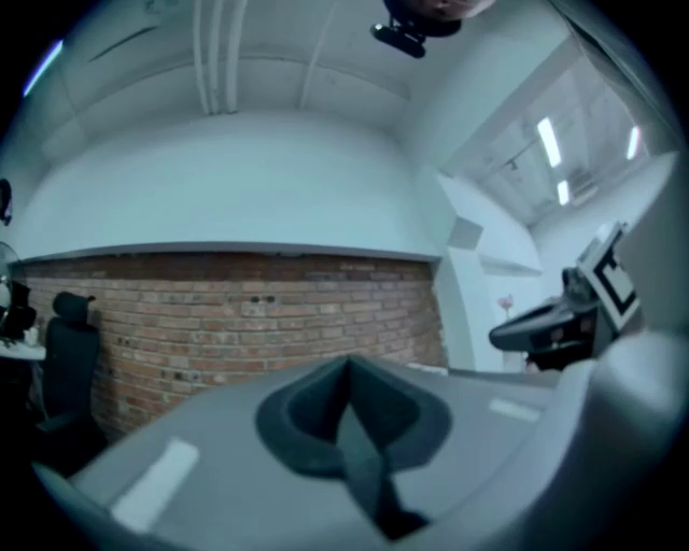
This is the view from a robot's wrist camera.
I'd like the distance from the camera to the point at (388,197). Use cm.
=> 102.9
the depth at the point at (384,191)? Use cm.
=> 104.5
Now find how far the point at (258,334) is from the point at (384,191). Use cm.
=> 115.2
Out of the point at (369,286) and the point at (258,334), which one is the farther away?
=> point at (369,286)
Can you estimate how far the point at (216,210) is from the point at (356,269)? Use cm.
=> 78.4
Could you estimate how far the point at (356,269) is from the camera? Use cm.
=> 91.1
